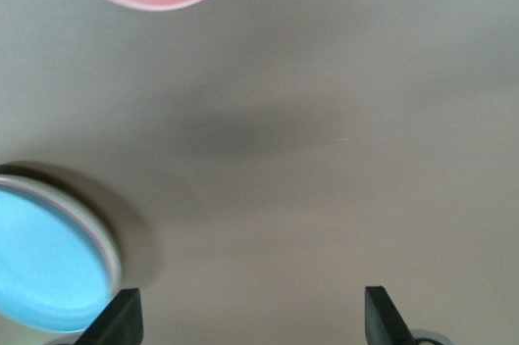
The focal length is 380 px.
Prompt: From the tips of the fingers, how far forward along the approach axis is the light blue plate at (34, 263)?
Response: approx. 25.5 centimeters

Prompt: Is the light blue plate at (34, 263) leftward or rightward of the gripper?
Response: left

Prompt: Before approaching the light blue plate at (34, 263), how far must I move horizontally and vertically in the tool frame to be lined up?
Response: 26.4 centimeters left; 9.3 centimeters down

